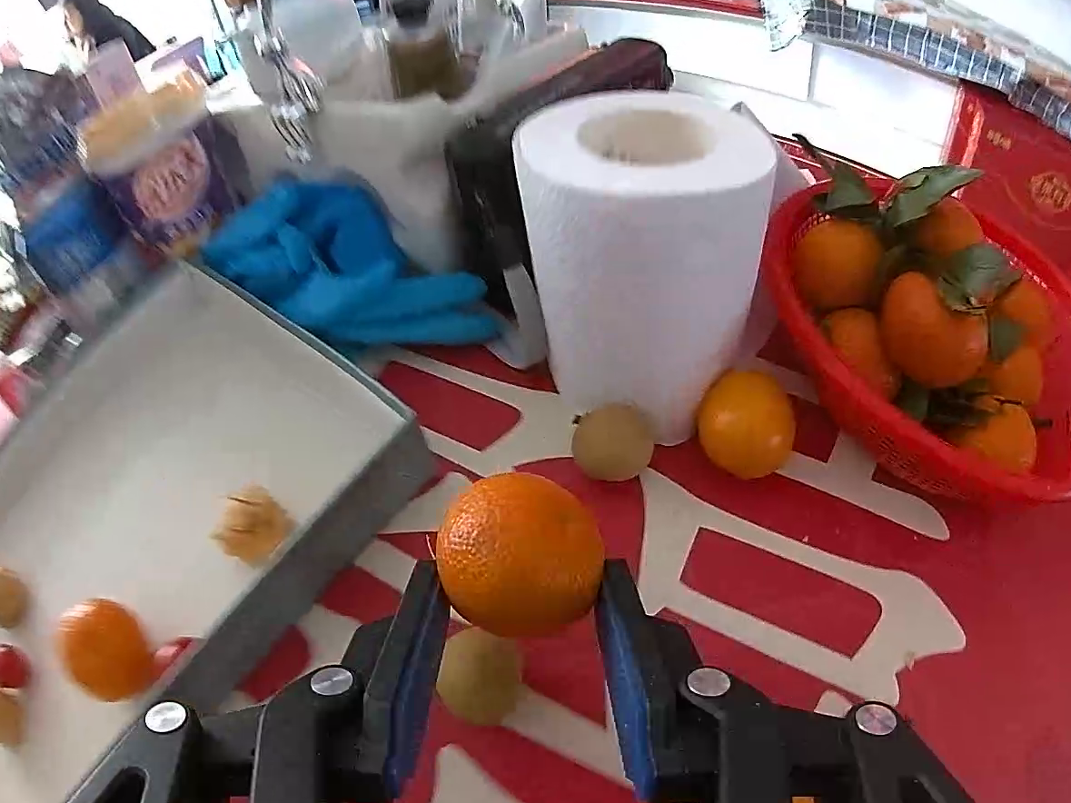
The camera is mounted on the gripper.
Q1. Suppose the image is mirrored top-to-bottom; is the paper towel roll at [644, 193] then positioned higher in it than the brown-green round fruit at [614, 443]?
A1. no

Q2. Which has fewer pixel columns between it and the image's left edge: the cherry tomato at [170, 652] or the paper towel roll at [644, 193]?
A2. the cherry tomato

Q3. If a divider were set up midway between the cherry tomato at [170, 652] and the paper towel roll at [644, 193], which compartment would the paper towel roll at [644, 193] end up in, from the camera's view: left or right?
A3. right

